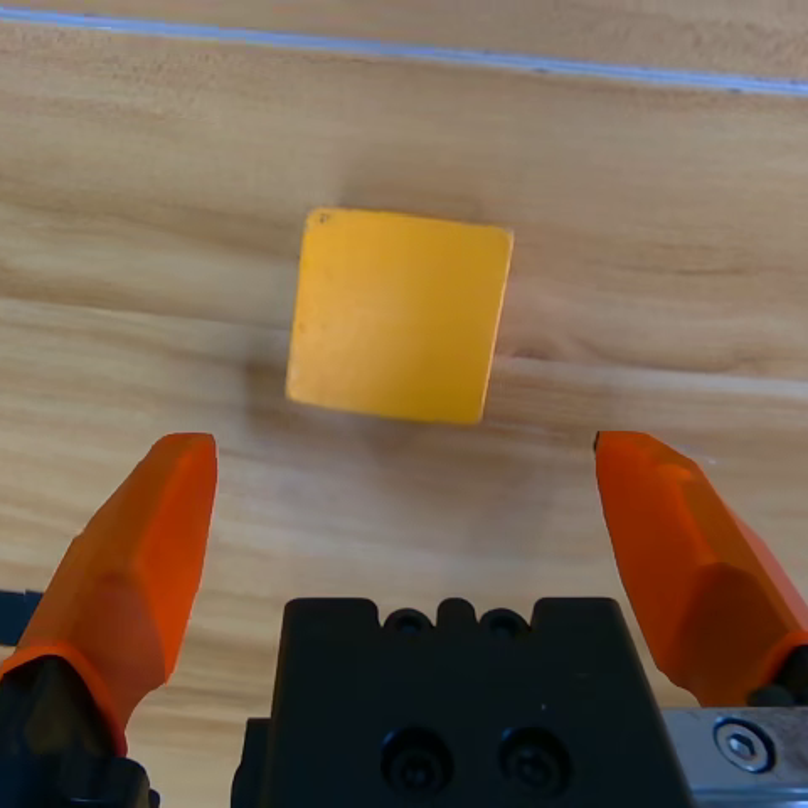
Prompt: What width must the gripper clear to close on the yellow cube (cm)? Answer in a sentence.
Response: I'd say 3.9 centimeters.

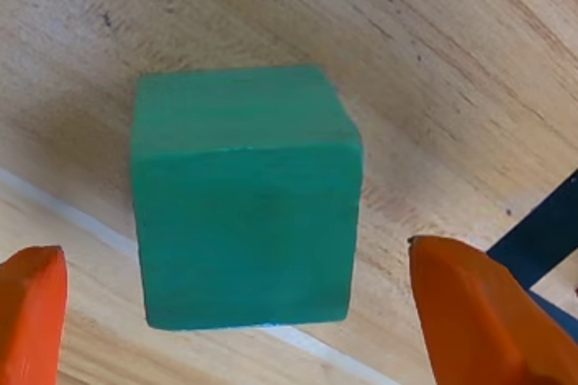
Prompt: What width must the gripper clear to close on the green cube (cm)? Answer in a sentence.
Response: I'd say 4.0 centimeters.

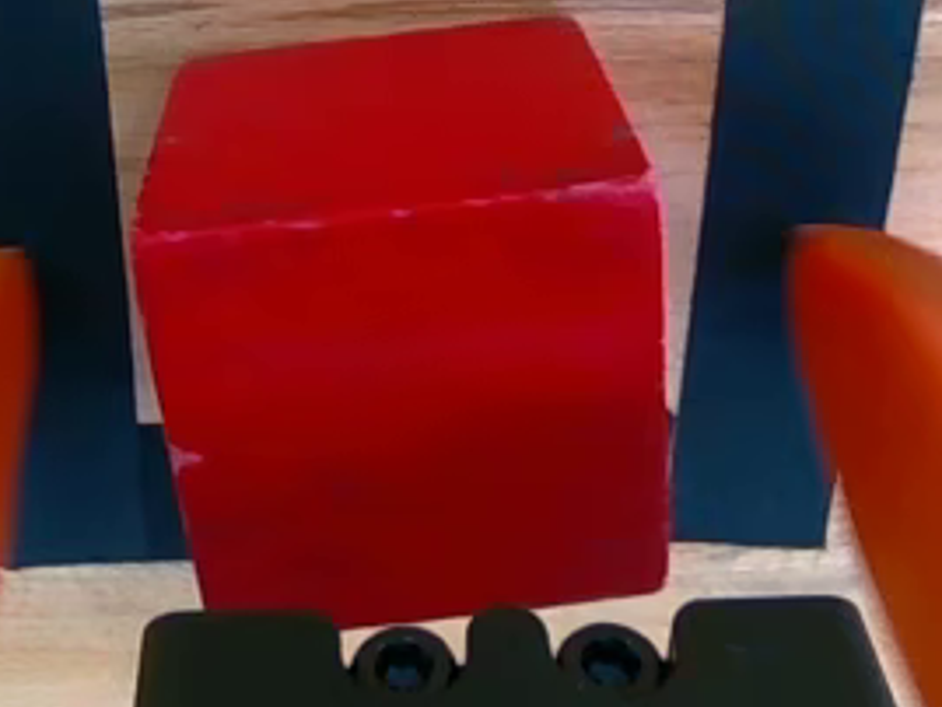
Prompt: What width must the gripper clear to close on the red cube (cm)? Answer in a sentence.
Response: I'd say 3.9 centimeters.

